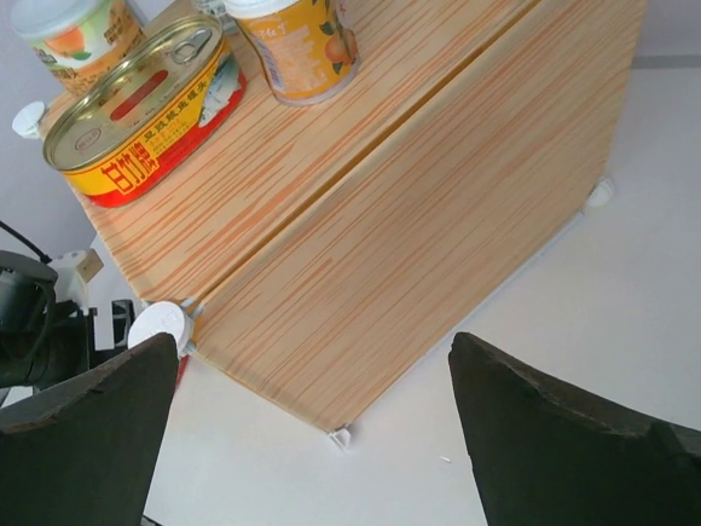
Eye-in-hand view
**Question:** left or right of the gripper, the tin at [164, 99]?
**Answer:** left

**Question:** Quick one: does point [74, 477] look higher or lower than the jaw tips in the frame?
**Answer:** lower

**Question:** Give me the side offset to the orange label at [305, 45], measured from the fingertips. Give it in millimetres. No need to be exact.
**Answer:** left: 5 mm

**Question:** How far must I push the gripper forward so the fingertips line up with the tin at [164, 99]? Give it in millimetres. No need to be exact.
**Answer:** 196 mm

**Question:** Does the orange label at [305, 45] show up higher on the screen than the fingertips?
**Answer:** yes

